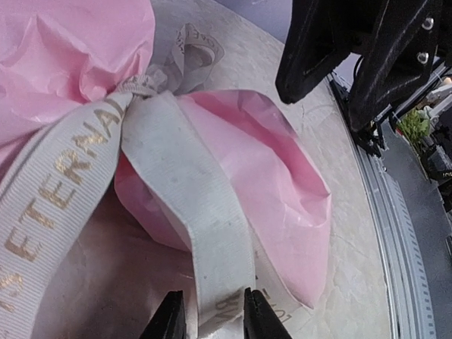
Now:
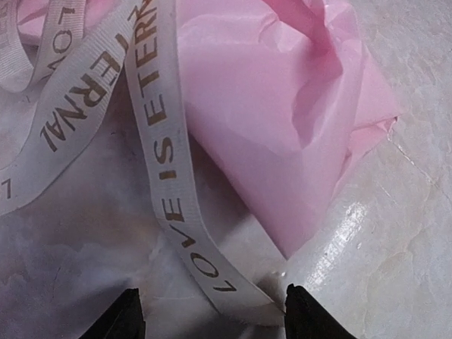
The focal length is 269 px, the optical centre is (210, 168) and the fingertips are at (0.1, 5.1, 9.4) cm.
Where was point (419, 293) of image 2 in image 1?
[352, 307]
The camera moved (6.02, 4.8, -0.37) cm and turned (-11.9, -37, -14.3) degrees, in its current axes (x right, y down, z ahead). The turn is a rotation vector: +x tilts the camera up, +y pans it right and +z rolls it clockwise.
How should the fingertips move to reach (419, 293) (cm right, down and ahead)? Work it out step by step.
In image 1: (352, 307)
Lens distortion: too large to triangulate
Depth by eye ≈ 10.2 cm
Right of the camera ≈ 11.2 cm
Down from the camera ≈ 6.7 cm
Offset = (right, down, depth) - fingertips = (11.2, 6.7, 10.2) - (0.1, 5.1, 9.4) = (11.1, 1.6, 0.8) cm
Would closing now pinch that exact spot? no
